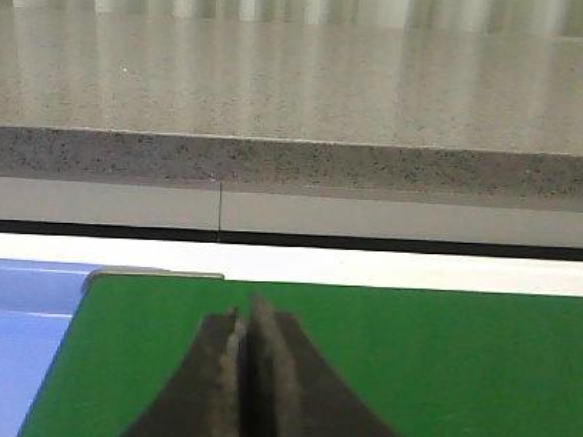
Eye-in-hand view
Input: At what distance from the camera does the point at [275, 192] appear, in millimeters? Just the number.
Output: 581
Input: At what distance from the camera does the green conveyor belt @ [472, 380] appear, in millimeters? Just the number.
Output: 334
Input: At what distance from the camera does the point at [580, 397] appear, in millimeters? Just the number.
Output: 328
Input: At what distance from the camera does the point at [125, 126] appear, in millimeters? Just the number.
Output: 559
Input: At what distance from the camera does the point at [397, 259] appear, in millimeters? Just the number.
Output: 586
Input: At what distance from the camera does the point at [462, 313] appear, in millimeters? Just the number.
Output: 387
